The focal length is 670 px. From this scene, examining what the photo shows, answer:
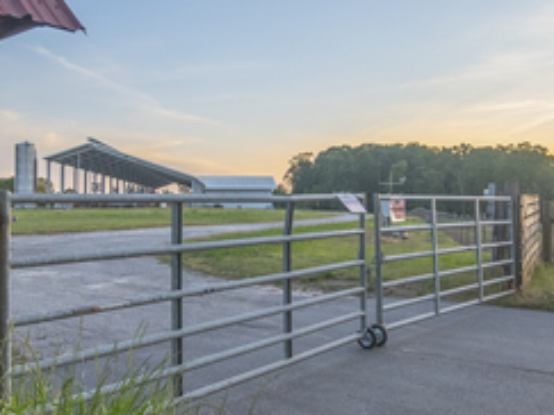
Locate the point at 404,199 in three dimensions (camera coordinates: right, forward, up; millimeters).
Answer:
(1288, 7011, 97)

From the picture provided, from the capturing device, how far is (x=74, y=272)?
39.1 feet

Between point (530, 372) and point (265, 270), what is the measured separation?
7650 mm

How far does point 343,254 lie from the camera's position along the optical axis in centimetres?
1492

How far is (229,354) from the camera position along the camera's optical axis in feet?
15.7

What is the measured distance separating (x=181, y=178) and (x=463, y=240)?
2661 centimetres

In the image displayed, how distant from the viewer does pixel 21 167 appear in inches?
1289

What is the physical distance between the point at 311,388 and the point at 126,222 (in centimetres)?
2246

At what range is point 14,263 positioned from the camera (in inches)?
128

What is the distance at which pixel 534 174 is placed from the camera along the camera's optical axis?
2660 inches

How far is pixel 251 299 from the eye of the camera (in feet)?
32.2

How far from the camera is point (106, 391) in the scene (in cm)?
338

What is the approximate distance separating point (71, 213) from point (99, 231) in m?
15.0

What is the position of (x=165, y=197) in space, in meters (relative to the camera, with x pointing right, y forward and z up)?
(-0.63, 3.67, 0.06)

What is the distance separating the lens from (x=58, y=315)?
3.61 meters

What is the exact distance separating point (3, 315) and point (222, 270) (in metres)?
9.35

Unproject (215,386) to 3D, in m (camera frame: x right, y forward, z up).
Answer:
(-0.43, 4.53, -1.18)
